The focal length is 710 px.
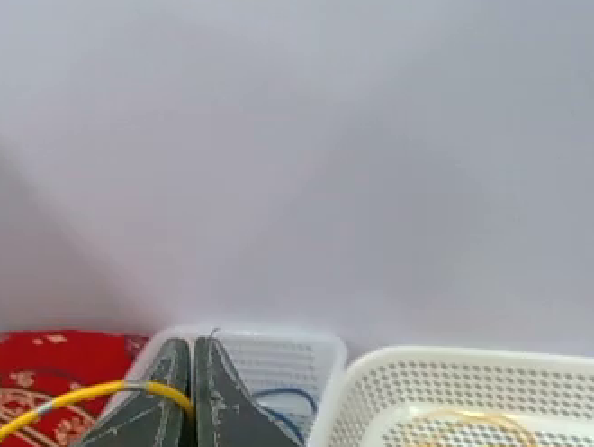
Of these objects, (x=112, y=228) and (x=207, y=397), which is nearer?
(x=207, y=397)

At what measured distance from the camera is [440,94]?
653 mm

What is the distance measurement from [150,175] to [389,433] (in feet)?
1.343

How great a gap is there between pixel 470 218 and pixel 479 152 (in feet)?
0.245

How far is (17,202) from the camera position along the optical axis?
2.891 ft

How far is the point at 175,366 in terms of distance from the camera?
0.121 metres

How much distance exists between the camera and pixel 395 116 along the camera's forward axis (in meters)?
0.676

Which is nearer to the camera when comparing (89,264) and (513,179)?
(513,179)

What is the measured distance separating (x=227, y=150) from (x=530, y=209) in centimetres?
30.3

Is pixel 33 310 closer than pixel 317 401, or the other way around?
pixel 317 401

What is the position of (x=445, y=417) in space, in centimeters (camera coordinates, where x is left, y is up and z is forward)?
(-17.1, -22.6, 83.9)

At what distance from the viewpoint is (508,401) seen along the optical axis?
816 mm

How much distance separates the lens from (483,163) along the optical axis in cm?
68.0

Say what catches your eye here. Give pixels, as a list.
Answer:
- thin yellow cable (65, 399)

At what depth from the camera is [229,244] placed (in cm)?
82.5

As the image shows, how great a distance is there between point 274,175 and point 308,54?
0.141m

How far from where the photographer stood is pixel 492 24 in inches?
23.83

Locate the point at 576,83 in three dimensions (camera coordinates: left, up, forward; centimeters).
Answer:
(-22.8, 11.4, 61.6)
